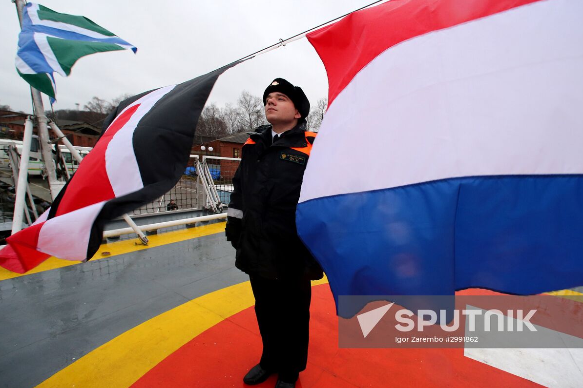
**how far past the black white and red flag at <116, 173> is the black fur hat at <291, 94>, depth-wise
Reply in plain English.**
The range offset of the black fur hat at <291, 94> beyond the black white and red flag at <116, 173> is 28cm.

**What's the distance to the black trousers from the camera position? Reply in plain English.**
The camera sees the black trousers at a depth of 183cm.

**Between the black fur hat at <291, 94> and the black white and red flag at <116, 173>, what's the distance? Reply in plain English.**
The real-world distance between the black fur hat at <291, 94> and the black white and red flag at <116, 173> is approximately 101cm.

**Camera distance of the naval uniform jacket? Reply in plain English.**
From where the picture was taken, the naval uniform jacket is about 174cm away.

**Between point <545, 13> and the naval uniform jacket at <271, 205>, what's the distance? Reply in plain English.**
From point <545, 13> to the naval uniform jacket at <271, 205> it is 151cm.

**From the camera, how far is point <545, 13>? Reply in plain English.**
The camera sees point <545, 13> at a depth of 130cm.

**Find the depth of point <541, 246>. Reply in plain English.**
The distance from the camera to point <541, 246> is 117cm.

**Report the depth value at point <343, 179>. Reply in plain English.**
Seen from the camera, point <343, 179> lies at a depth of 141cm.

